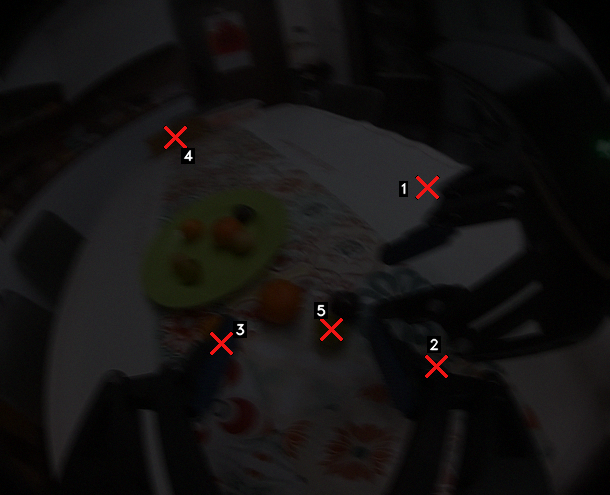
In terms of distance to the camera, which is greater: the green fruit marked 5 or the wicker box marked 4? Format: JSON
{"answer": "wicker box"}
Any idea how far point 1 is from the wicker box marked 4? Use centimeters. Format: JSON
{"answer_cm": 94.0}
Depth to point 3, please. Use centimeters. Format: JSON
{"answer_cm": 9.3}
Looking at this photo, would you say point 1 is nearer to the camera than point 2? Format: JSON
{"answer": false}
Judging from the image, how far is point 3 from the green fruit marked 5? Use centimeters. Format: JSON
{"answer_cm": 10.5}
